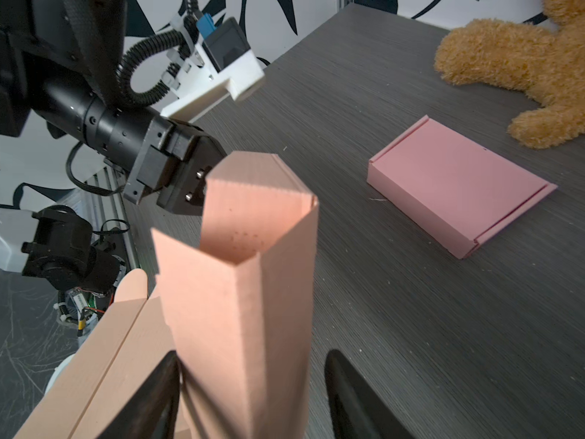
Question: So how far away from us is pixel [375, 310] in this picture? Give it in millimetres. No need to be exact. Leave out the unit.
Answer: 311

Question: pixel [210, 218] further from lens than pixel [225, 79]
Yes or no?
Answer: no

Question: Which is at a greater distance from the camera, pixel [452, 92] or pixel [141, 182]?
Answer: pixel [452, 92]

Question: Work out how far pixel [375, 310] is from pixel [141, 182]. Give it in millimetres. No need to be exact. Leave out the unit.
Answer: 282

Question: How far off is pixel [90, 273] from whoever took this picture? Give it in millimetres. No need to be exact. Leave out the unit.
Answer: 334

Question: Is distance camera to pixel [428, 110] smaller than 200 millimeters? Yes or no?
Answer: no

